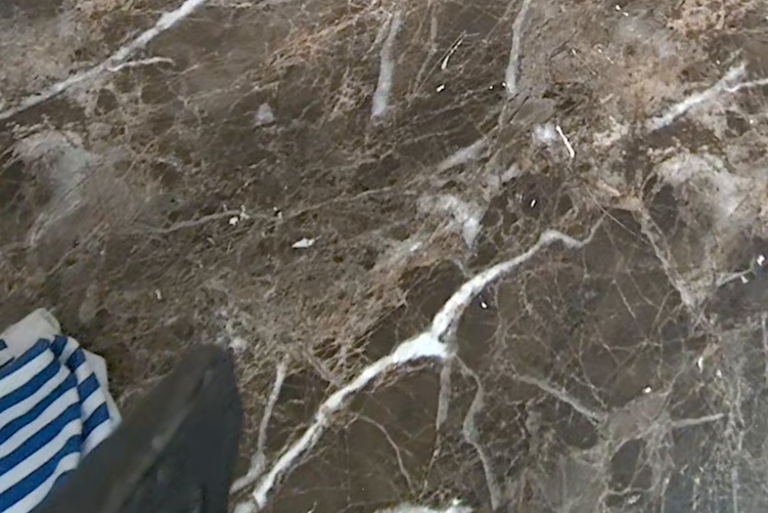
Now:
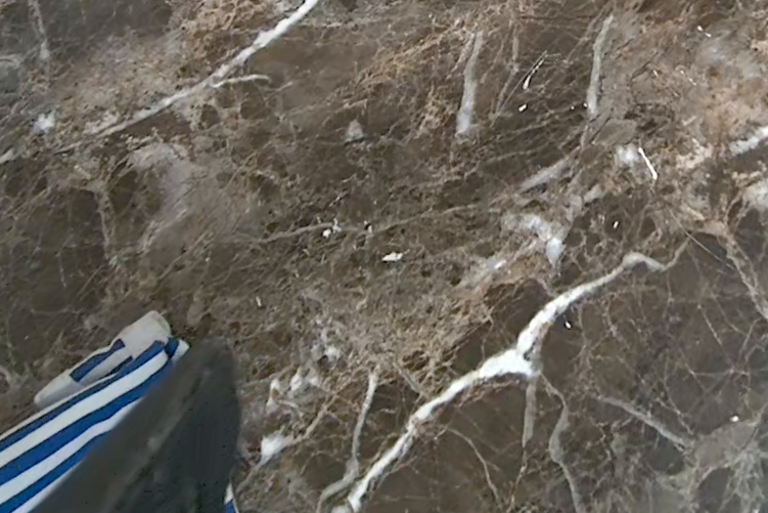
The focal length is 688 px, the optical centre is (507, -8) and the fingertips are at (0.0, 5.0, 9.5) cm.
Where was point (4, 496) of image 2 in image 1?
out of view
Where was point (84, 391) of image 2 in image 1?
out of view
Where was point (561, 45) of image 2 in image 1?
[481, 25]
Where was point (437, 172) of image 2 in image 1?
[351, 155]
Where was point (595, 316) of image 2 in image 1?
[511, 296]
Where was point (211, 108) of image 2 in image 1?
[108, 92]
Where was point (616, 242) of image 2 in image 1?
[533, 220]
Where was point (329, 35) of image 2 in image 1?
[239, 15]
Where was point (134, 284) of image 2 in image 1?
[20, 281]
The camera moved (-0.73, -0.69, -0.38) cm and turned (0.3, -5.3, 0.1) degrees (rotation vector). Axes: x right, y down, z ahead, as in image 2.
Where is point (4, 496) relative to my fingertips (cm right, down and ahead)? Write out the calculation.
In image 1: out of view, so can't triangulate
Depth ~ 21.6 cm
Right of the camera ~ -15.9 cm
Down from the camera ~ 14.8 cm
Offset = (right, down, depth) - fingertips = (-15.9, 14.8, 21.6) - (0.0, 5.0, 9.5) = (-15.9, 9.8, 12.1) cm
Between the fingers? no
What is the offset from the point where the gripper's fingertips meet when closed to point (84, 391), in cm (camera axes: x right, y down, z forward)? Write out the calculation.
In image 1: out of view, so can't triangulate
Depth ~ 22.6 cm
Right of the camera ~ -13.9 cm
Down from the camera ~ 12.3 cm
Offset = (right, down, depth) - fingertips = (-13.9, 12.3, 22.6) - (0.0, 5.0, 9.5) = (-13.9, 7.3, 13.1) cm
Between the fingers? no
